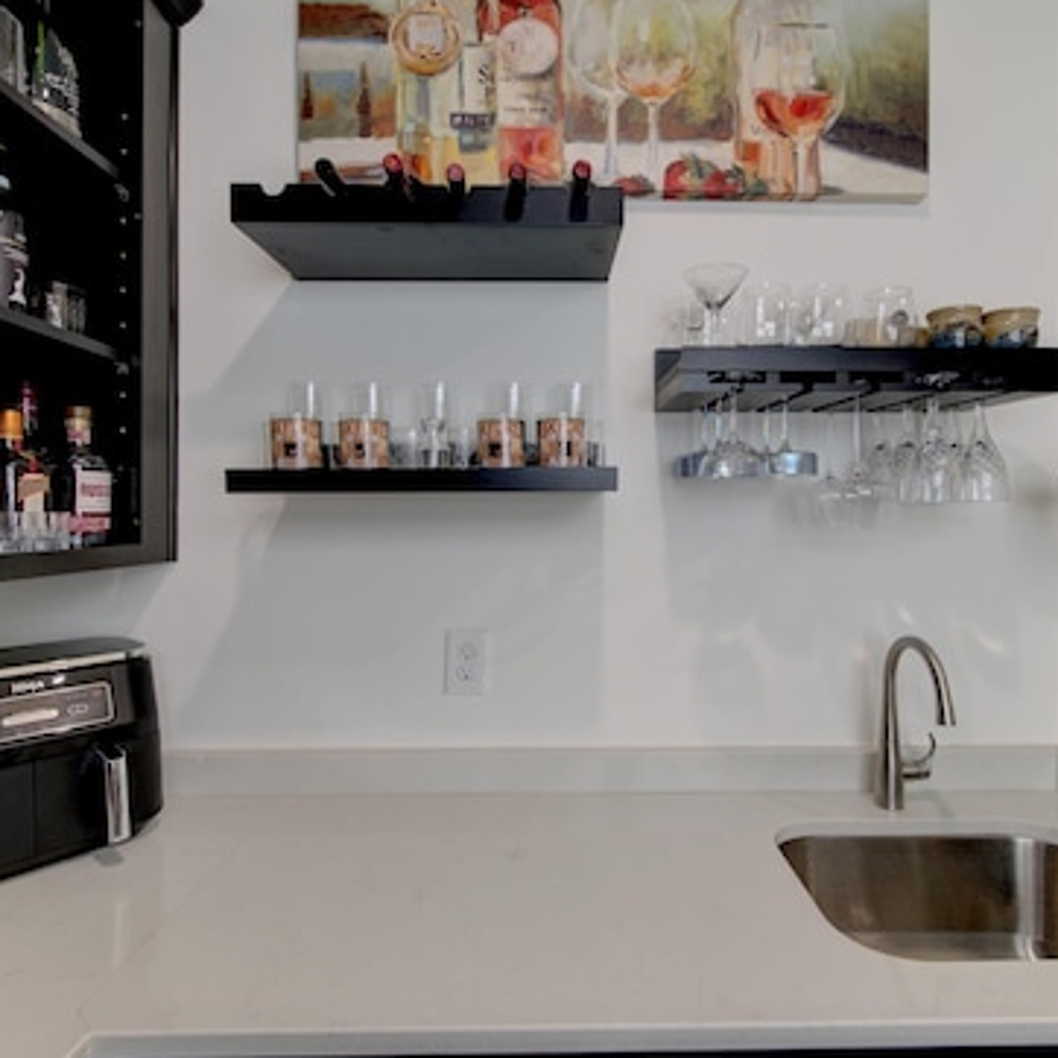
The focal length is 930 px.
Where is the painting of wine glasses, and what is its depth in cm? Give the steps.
Pixel: (618, 68)
Edge pixels: (296, 56), (927, 86)
Apparent size = √((927 - 296)² + (86 - 56)²) = 632 px
Real size ≈ 103.0 cm
Distance from the camera = focal length · real size / apparent size = 930 · 103.0 / 632 = 151.6 cm
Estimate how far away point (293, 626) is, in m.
1.51
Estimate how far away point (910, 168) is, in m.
1.51
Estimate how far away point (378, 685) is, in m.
1.52
